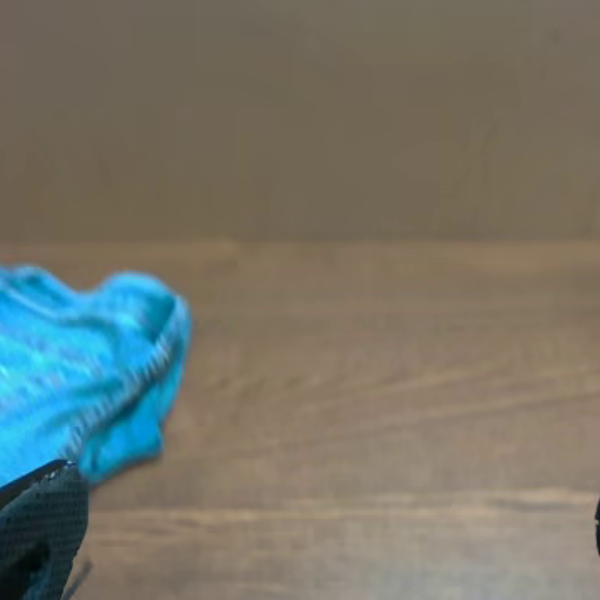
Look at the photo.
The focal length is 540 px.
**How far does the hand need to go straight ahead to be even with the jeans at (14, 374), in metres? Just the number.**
0.217

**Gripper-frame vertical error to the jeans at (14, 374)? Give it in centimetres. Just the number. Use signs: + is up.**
-12.1

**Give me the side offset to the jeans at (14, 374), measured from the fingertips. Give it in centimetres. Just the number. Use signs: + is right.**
-21.3

